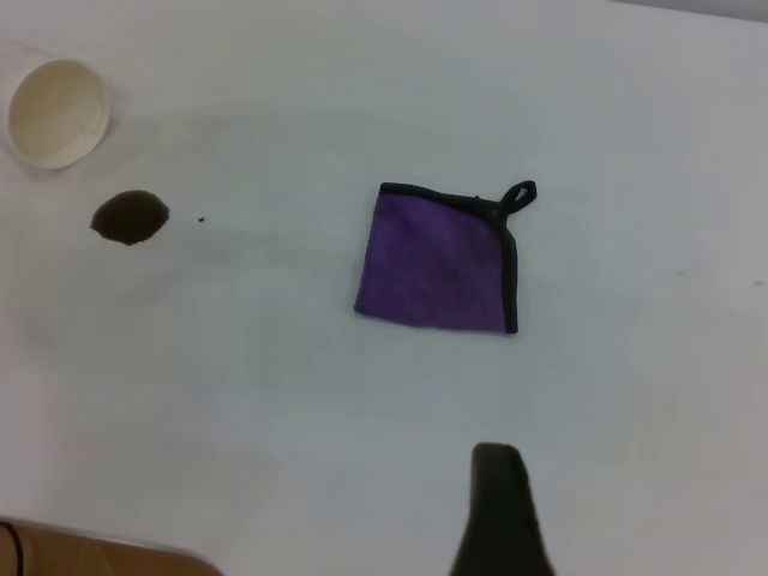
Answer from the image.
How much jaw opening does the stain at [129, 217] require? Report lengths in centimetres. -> 5.1 cm
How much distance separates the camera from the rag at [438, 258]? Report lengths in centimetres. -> 55.0 cm
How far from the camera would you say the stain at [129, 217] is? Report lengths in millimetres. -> 572 mm
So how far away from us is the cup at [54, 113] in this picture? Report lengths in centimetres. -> 59.3 cm
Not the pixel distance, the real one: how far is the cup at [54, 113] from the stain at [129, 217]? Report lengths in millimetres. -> 110 mm
